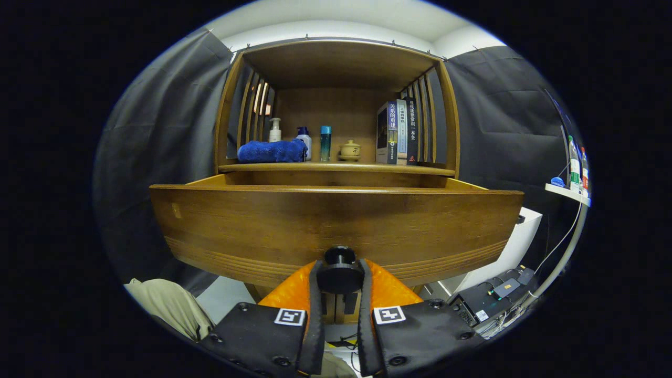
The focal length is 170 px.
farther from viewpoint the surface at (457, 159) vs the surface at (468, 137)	The surface at (468, 137).
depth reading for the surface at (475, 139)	890 mm.
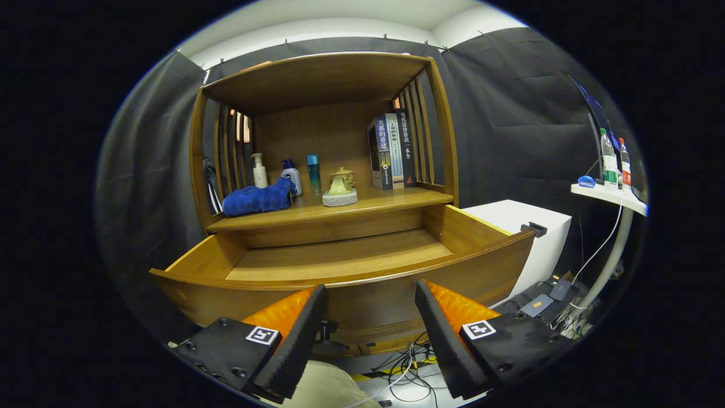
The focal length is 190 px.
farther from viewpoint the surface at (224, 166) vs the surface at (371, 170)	The surface at (371, 170).
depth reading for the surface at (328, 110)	633 mm.
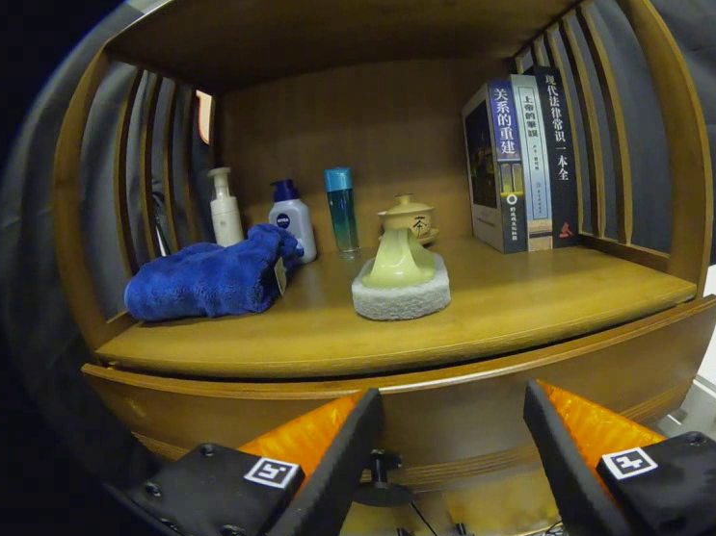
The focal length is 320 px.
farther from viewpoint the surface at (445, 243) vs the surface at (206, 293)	The surface at (445, 243).
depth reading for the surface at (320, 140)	493 mm.
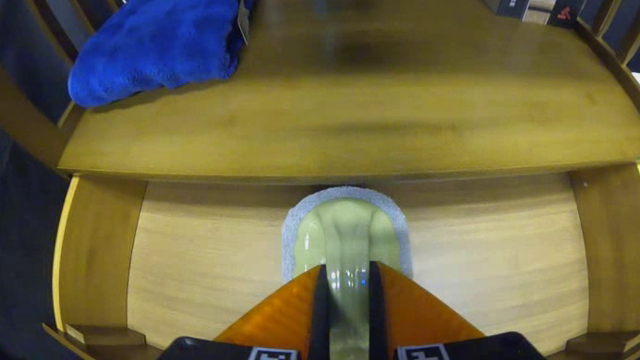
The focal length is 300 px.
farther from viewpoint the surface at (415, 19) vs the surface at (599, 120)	The surface at (415, 19).
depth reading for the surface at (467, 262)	248 mm.
